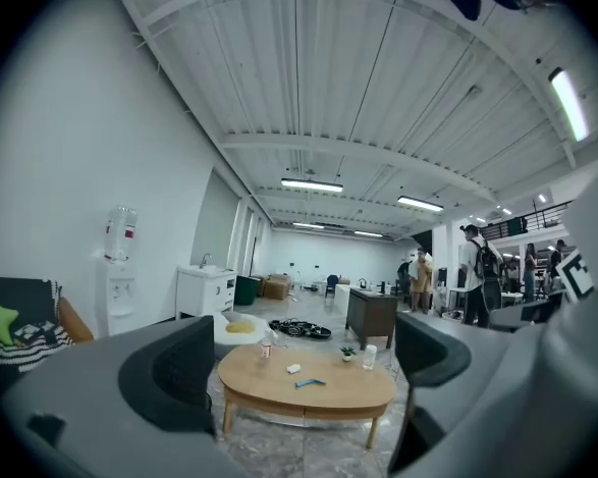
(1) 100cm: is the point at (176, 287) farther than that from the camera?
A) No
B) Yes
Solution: B
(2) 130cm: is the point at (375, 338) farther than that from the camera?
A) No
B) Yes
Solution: B
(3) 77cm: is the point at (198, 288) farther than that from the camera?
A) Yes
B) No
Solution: A
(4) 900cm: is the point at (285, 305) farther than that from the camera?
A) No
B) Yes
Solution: A
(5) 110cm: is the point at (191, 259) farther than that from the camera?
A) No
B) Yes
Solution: B
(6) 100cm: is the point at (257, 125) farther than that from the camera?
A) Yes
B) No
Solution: A
